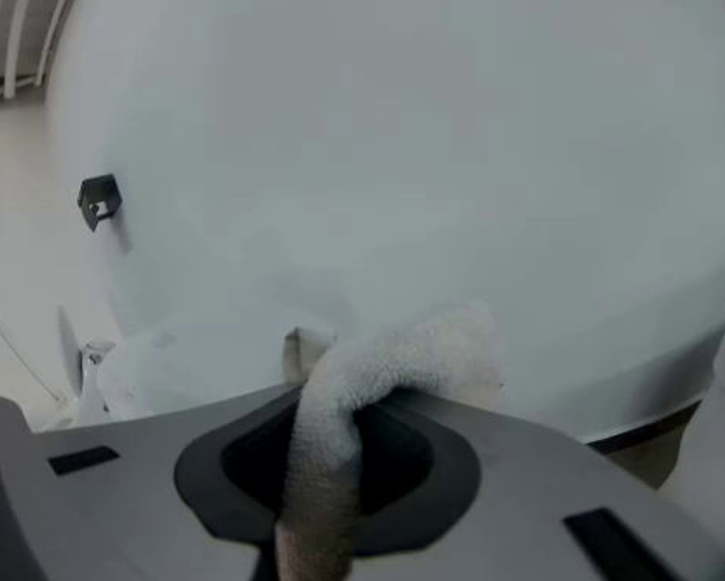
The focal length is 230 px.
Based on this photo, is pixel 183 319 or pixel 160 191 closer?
pixel 160 191

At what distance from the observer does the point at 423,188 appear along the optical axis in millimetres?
315

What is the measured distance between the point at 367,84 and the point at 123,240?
987mm

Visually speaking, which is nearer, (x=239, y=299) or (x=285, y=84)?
(x=285, y=84)

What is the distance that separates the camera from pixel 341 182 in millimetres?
339

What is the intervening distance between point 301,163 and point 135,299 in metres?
1.023

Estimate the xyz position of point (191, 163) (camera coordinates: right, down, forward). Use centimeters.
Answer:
(-37.3, -27.7, 38.3)

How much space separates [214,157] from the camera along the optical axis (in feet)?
1.199

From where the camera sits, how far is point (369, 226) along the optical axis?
1.185 feet

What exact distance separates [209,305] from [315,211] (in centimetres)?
44.1

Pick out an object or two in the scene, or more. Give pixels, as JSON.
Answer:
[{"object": "cloth", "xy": [349, 423]}]

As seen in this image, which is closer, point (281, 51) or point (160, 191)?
point (281, 51)

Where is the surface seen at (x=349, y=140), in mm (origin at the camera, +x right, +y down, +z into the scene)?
(-14, -224, 306)

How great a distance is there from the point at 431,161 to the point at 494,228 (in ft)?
0.429

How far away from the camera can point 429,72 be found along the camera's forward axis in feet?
0.781

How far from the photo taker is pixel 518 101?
230 mm

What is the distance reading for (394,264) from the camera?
378 millimetres

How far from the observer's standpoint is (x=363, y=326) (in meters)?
0.450
